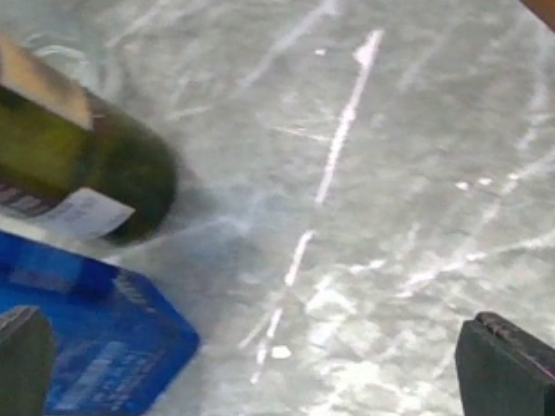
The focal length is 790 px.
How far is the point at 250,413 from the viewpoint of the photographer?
39.3 centimetres

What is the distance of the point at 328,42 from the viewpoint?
43.0 cm

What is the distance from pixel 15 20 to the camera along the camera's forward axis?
42.5 cm

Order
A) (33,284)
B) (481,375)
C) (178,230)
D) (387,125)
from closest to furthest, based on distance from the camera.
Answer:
(481,375), (33,284), (387,125), (178,230)

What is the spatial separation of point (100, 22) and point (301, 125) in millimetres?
165

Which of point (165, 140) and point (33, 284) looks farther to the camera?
point (165, 140)

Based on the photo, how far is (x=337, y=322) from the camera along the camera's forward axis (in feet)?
1.270

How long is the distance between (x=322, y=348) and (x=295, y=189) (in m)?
0.085

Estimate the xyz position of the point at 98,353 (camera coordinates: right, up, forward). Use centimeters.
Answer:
(-7.9, -6.5, 34.6)

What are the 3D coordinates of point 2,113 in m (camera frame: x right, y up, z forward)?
(-0.112, 0.039, 0.322)

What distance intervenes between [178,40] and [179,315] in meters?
0.166

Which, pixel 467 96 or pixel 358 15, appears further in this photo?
pixel 358 15

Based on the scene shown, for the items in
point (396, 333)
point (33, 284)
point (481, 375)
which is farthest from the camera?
point (396, 333)

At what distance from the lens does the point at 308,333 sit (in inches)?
15.42

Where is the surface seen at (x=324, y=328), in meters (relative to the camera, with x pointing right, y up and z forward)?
(0.023, -0.060, 0.389)

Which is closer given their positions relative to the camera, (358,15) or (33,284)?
(33,284)

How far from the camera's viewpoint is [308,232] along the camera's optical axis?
1.332ft

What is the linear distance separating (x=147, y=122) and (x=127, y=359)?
0.158 meters

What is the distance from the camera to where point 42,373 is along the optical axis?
0.487 ft

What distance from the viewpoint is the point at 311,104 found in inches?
16.70

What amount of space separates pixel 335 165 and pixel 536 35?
0.384 ft

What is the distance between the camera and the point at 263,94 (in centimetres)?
43.8
